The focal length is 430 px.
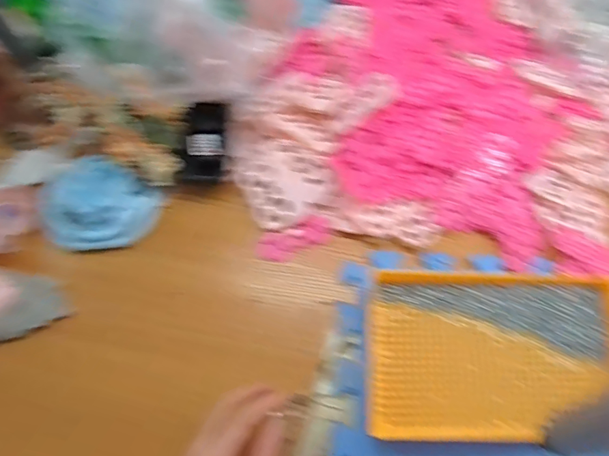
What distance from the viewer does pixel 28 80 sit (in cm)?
56.5

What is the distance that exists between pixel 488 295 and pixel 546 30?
405 mm

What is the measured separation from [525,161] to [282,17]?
1.159 feet

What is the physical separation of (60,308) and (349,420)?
29.5 centimetres

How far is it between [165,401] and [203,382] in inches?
1.37

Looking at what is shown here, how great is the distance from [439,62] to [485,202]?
0.664 ft

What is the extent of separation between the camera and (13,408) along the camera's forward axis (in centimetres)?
41.8

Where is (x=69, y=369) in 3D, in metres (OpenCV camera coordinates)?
(-0.212, 0.132, 0.428)

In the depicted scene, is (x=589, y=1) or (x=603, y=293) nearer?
(x=603, y=293)

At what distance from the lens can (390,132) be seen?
0.49m

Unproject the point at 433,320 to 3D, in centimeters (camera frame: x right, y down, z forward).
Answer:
(12.7, 9.0, 39.7)

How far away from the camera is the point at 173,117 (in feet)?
1.72

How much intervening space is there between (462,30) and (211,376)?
1.746ft

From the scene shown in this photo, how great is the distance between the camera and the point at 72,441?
1.321ft

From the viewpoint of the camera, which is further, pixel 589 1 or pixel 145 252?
pixel 589 1

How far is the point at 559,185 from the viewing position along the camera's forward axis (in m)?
0.46

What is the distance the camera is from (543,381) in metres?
0.36

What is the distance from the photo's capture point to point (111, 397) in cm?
41.5

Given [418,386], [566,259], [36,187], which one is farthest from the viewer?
[36,187]

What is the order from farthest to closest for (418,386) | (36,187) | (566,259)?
1. (36,187)
2. (566,259)
3. (418,386)

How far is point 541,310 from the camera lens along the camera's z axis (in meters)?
0.39

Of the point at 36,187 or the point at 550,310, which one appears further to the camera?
the point at 36,187

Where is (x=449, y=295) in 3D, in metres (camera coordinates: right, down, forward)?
(0.146, 0.068, 0.406)
